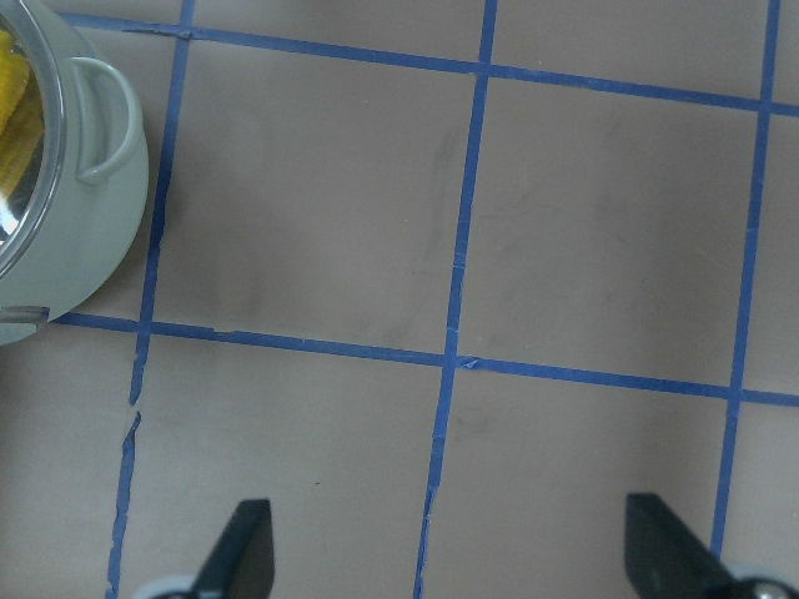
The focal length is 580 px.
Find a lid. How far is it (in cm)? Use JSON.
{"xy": [31, 105], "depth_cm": 41.1}
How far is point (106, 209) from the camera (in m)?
0.377
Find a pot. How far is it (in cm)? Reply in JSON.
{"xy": [70, 215], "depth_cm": 34.8}
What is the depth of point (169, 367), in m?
0.462
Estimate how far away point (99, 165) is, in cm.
34.7
